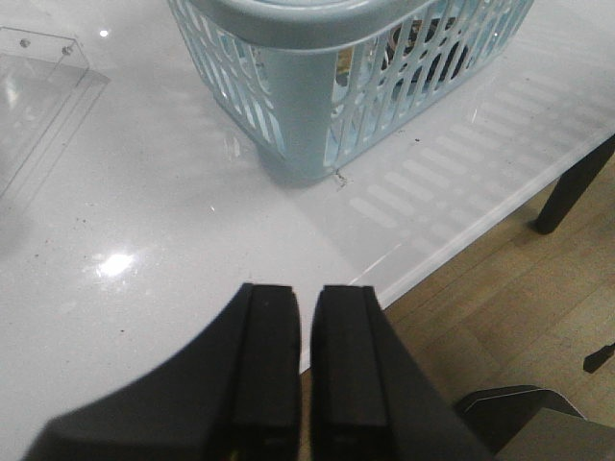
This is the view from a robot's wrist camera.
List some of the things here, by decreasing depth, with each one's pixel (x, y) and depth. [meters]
1. clear plastic container: [39, 72]; 0.453 m
2. light blue plastic basket: [316, 84]; 0.267 m

